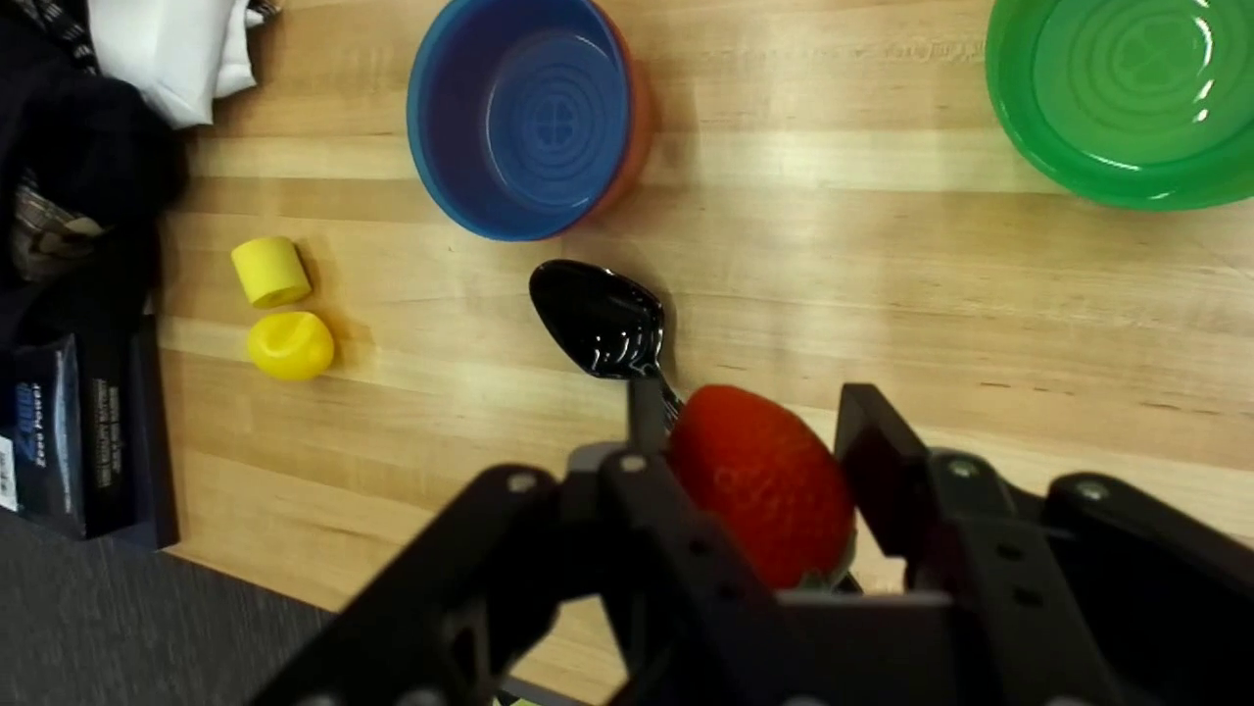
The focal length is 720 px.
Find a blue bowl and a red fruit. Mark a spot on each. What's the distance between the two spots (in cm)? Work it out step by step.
Blue bowl: at (520, 84), depth ≈ 37.2 cm
Red fruit: at (755, 467), depth ≈ 14.6 cm
Offset across the image ≈ 18.2 cm
Depth offset = 37.2 - 14.6 = 22.6 cm
Distance = sqrt(offset across the image^2 + depth offset^2) = sqrt(18.2^2 + 22.6^2) = 29.0 cm
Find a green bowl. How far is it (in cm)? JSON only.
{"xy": [1121, 75], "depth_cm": 28.1}
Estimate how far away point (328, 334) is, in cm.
46.5
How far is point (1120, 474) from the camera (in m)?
0.31
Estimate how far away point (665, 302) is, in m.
0.38
